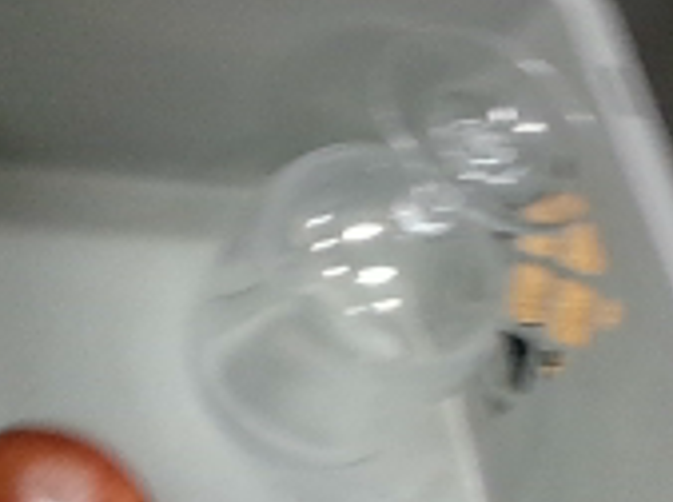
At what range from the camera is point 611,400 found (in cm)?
36.5

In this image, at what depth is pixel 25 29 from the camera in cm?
36.7

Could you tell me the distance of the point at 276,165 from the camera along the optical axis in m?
0.454

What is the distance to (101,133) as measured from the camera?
1.348ft

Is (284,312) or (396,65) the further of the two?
(396,65)

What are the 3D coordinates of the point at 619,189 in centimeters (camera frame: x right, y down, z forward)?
(8.7, -1.9, 37.2)

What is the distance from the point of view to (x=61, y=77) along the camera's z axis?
38.6 cm

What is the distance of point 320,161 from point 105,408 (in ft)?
0.332

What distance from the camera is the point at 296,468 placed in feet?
1.288

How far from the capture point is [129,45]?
1.252ft

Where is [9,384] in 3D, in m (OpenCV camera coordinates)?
(-0.098, 0.040, 0.370)

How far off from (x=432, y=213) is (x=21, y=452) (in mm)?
134

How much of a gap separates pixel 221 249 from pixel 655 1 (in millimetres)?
280

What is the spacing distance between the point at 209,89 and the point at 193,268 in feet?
0.199

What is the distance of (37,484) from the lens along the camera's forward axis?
0.342m

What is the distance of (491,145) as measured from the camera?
13.21 inches

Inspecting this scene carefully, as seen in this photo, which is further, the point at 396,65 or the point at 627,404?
the point at 396,65

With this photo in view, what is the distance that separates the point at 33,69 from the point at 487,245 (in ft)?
0.486

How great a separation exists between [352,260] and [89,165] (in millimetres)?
116

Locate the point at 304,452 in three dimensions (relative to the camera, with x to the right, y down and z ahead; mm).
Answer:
(-11, 66, 395)
